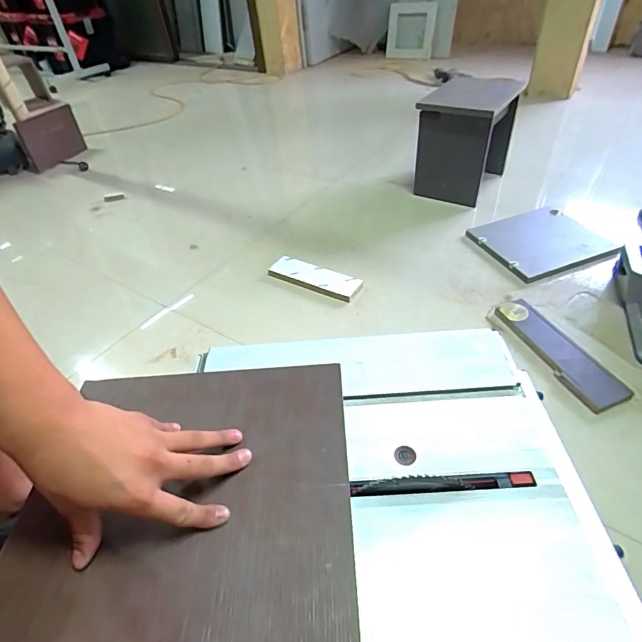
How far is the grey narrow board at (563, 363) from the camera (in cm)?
87.5
